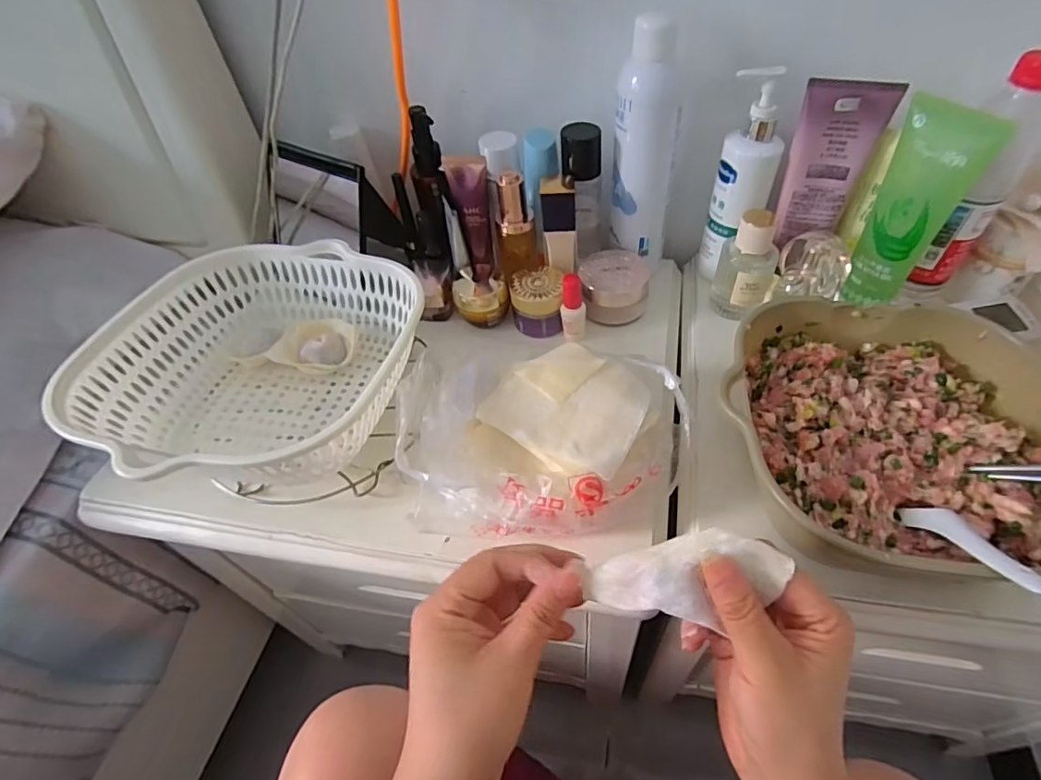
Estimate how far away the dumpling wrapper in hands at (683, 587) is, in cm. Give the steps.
Opposite edges: (590, 567), (773, 602)
Physical size ≈ 9.0 cm
Size in pixels = √((773 - 590)² + (602 - 567)²) = 186 px
Focal length ≈ 530 px
Distance = focal length × physical size / size in pixels = 530 × 9.0 / 186 = 25.6 cm
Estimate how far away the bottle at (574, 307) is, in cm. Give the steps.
Opposite edges: (573, 273), (572, 341)
Physical size ≈ 6.3 cm
Size in pixels = √((573 - 572)² + (341 - 273)²) = 68 px
Distance = focal length × physical size / size in pixels = 530 × 6.3 / 68 = 49.1 cm
